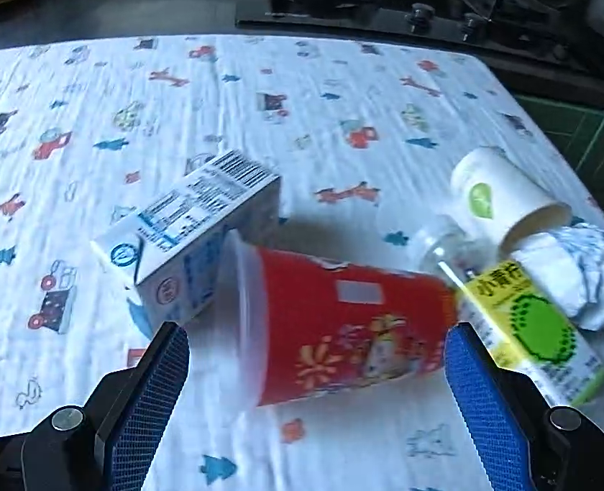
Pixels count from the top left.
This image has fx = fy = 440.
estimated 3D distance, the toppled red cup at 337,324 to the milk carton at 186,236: 0.09 m.
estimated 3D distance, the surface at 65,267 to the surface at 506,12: 0.91 m.
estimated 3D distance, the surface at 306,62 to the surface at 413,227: 0.27 m.
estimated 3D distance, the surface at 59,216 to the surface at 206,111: 0.17 m.
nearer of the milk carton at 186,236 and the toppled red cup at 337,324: The toppled red cup.
